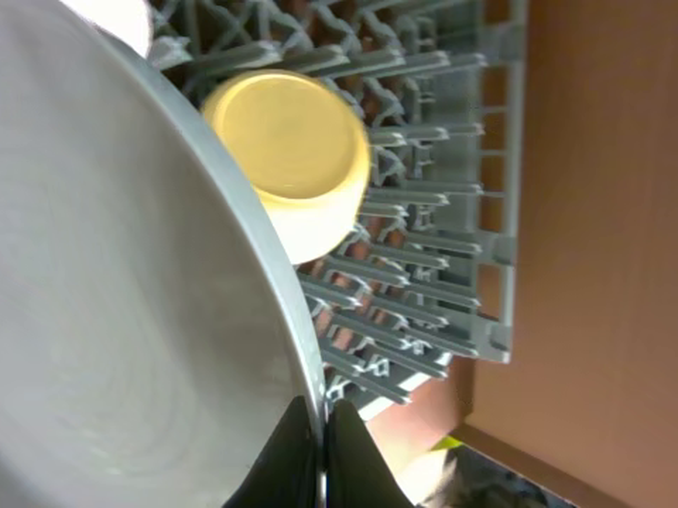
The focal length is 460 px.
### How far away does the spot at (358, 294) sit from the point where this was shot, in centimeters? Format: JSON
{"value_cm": 41}

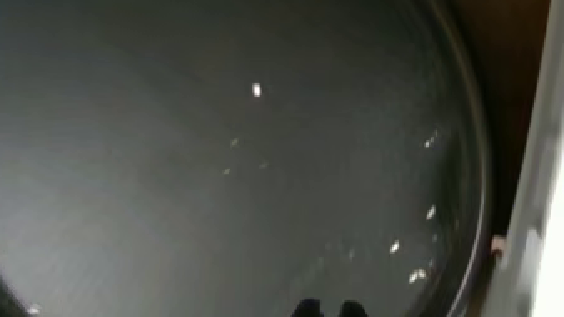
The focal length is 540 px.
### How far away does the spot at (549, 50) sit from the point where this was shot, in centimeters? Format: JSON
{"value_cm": 23}

